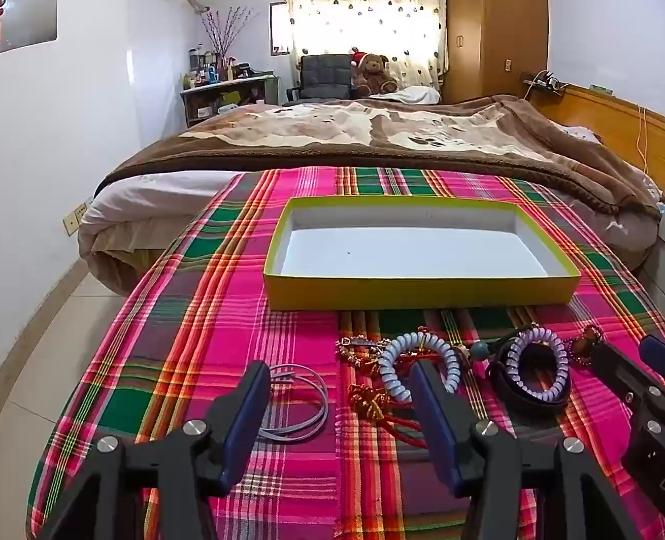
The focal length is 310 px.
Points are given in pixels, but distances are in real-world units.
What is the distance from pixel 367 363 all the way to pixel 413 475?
79 millimetres

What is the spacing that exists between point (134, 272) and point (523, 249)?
2.898ft

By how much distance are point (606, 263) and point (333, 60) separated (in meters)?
2.57

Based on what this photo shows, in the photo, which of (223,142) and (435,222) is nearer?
(435,222)

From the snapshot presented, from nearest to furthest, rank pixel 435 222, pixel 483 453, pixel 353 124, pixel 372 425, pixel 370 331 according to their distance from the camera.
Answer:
pixel 483 453
pixel 372 425
pixel 370 331
pixel 435 222
pixel 353 124

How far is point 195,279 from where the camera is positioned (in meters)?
0.28

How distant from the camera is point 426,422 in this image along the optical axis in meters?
0.09

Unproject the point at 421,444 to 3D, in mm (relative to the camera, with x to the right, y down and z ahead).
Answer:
(50, 98, 151)

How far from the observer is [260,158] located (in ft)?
2.13

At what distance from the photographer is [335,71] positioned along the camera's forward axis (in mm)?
2193

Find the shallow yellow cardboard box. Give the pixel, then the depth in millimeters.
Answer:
(421,292), 227 millimeters

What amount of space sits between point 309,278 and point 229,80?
8.918 ft

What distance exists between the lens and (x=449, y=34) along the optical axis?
6.328 feet

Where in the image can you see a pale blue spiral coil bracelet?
(421, 358)

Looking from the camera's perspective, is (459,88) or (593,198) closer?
(593,198)

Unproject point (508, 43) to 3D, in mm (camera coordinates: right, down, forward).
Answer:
(1164, -1554, 1439)

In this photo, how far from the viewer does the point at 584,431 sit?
0.14m

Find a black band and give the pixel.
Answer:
(516, 398)

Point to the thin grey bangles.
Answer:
(297, 408)

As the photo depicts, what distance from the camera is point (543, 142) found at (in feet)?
3.53

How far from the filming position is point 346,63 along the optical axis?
215.6 cm
